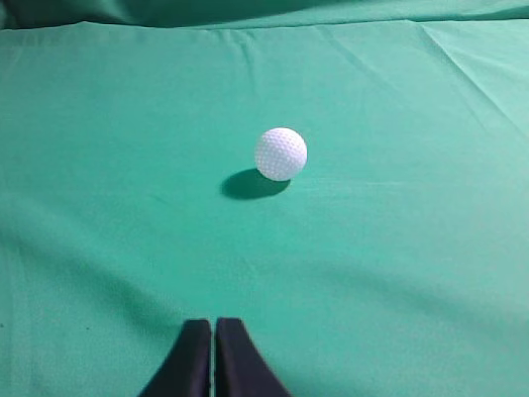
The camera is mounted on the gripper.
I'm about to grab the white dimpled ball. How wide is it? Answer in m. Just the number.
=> 0.034
